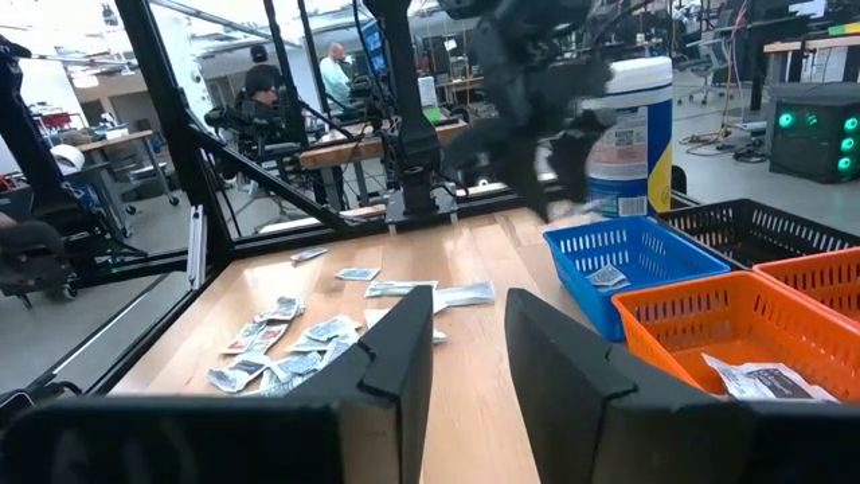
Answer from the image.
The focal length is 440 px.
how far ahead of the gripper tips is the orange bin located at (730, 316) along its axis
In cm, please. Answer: Estimated 22 centimeters.
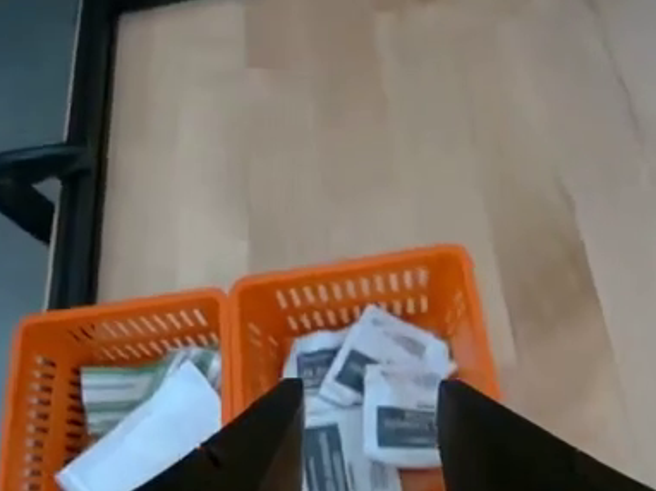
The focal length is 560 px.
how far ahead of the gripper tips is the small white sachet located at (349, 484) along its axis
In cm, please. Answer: Estimated 13 centimeters.
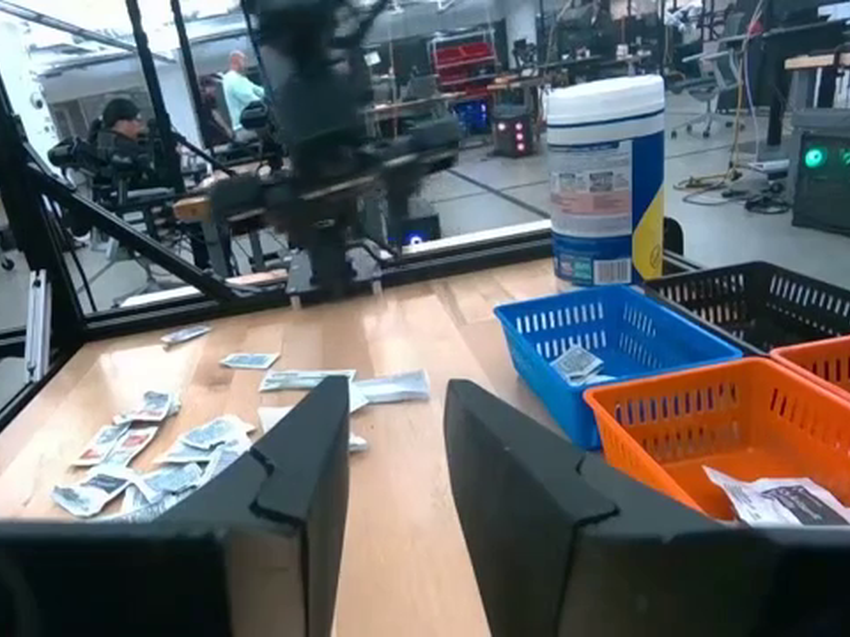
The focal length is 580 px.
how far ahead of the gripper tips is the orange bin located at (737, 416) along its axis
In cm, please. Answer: Estimated 22 centimeters.
